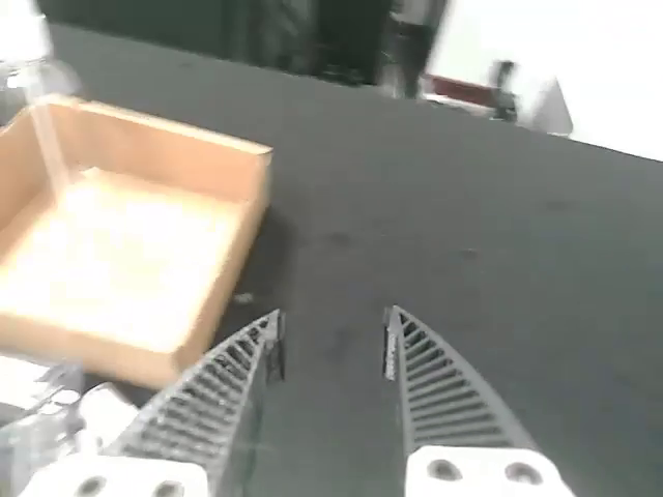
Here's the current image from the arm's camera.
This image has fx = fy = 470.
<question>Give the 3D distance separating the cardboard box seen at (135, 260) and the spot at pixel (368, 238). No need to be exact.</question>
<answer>~15 cm.</answer>
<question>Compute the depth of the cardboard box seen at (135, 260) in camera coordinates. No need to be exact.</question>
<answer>~29 cm.</answer>
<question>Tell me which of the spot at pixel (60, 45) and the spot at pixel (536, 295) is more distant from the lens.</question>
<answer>The spot at pixel (60, 45).</answer>
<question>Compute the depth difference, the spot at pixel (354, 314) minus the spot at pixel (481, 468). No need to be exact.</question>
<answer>~21 cm.</answer>
